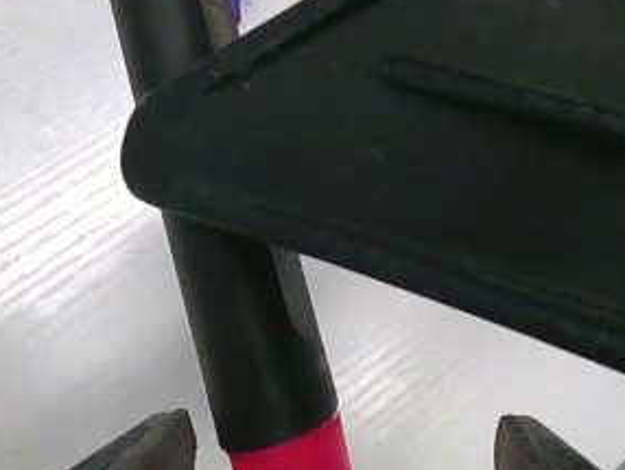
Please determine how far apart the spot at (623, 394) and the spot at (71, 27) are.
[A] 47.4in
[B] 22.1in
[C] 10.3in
C

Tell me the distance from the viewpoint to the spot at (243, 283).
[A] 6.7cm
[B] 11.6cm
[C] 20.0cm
B

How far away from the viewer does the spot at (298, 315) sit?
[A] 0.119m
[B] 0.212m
A

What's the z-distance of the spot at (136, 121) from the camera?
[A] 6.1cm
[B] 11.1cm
B

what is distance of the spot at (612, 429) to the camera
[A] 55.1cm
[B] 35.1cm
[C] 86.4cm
B

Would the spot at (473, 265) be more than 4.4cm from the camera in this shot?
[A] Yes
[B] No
A

